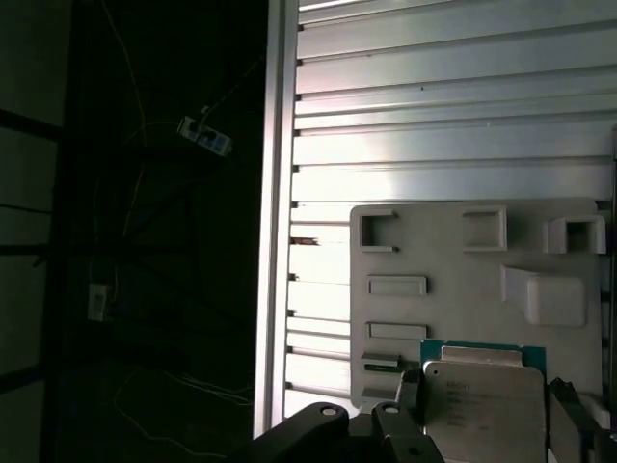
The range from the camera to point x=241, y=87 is 1.36 m.
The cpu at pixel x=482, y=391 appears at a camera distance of 0.16 m.
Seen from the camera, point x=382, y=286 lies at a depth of 0.36 m.
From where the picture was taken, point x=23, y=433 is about 1.55 m away.
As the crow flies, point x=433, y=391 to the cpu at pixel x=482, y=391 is 0.02 m.
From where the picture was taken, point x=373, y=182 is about 0.38 m away.
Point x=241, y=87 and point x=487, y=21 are 1.13 m apart.
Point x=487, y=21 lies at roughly 0.35 m from the camera.
